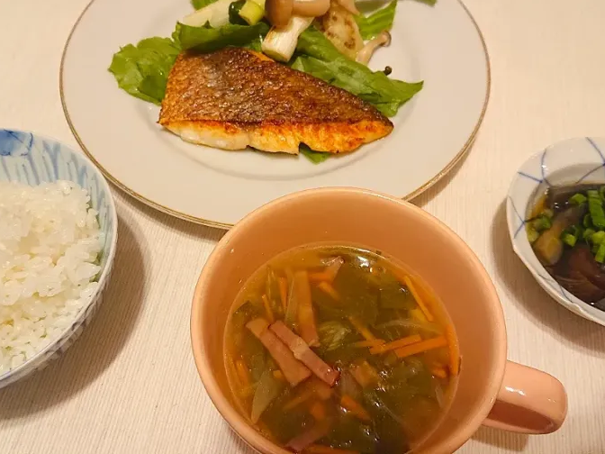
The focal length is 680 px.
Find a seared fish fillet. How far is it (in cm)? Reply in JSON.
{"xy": [263, 105], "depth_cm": 39.4}
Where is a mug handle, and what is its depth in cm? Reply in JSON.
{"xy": [528, 402], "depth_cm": 23.5}
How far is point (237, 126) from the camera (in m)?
0.383
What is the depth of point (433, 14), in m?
0.434
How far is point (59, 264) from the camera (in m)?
0.300
